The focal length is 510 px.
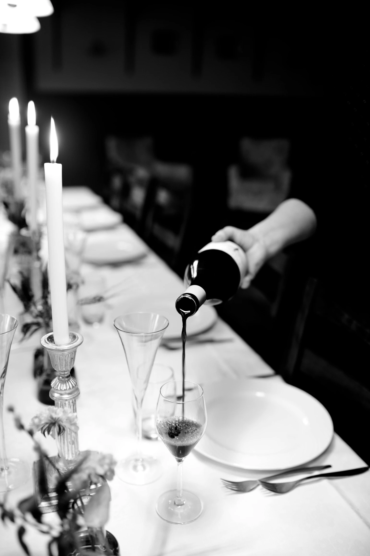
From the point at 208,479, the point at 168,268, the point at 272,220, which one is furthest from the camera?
the point at 168,268

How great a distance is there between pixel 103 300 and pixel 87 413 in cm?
47

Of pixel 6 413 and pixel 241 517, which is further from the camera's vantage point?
pixel 6 413

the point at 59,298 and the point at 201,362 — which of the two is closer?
the point at 59,298

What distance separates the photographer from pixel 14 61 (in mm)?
5251

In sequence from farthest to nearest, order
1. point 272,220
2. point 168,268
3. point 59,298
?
point 168,268 → point 272,220 → point 59,298

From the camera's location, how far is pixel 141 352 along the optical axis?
807mm

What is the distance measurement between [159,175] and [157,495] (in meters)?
4.56

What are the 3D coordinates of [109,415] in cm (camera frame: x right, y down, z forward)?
(-14, 26, 97)

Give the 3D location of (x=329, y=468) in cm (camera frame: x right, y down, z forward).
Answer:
(24, 31, 83)

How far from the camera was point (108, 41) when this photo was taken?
217 inches

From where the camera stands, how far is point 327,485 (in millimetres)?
791

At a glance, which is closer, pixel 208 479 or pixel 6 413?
pixel 208 479

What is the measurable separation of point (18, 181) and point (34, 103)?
4066mm

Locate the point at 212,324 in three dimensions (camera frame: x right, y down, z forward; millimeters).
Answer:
(71, 122, 1328)

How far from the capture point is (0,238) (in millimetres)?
1305

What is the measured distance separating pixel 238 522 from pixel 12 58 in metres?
5.54

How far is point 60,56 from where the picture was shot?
17.6ft

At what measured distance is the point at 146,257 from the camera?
1.98m

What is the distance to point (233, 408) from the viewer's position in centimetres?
98

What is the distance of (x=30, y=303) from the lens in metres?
1.11

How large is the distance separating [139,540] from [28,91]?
5482mm

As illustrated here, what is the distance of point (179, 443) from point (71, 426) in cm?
17
